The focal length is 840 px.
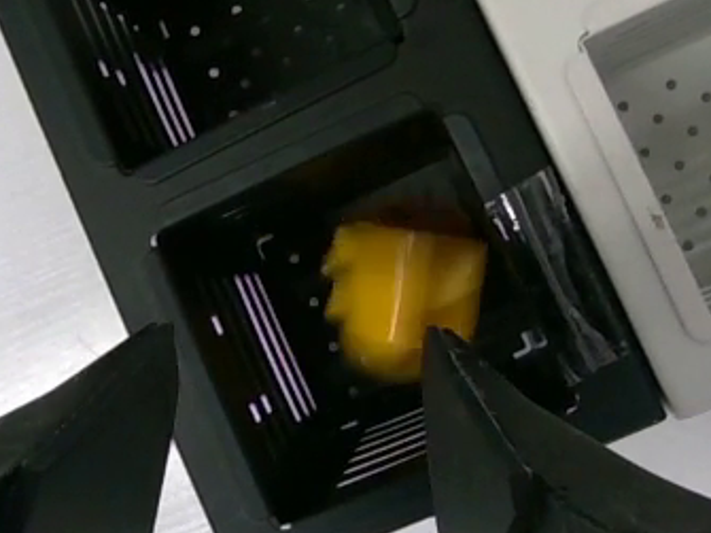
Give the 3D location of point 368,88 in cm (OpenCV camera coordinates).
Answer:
(0.3, -4.1, 19.3)

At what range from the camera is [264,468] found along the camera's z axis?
0.202 metres

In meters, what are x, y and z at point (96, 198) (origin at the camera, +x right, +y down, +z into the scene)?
(-0.063, -0.017, 0.201)

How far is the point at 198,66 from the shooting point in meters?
0.306

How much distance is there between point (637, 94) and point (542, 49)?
0.370 ft

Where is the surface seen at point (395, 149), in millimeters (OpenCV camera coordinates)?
(11, -32, 225)

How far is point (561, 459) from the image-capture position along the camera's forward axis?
0.089 meters

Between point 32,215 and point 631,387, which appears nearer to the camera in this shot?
point 631,387

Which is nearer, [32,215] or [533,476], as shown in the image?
[533,476]

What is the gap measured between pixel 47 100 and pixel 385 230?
104mm

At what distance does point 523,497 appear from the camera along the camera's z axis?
7.8 cm

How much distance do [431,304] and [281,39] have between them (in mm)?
120

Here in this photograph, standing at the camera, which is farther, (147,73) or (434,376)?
(147,73)

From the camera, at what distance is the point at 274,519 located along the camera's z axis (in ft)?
0.638

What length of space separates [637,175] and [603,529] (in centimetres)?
13.5

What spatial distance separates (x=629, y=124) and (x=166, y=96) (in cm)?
15.7

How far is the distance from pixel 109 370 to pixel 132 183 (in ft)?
0.292

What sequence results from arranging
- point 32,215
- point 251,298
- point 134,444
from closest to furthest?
1. point 134,444
2. point 251,298
3. point 32,215

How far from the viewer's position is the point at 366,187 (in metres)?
0.276

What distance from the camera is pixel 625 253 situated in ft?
0.609

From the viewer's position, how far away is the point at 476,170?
0.189 metres

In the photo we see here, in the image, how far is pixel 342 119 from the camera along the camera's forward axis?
0.193 meters

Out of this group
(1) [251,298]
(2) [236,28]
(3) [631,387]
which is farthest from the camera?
(2) [236,28]
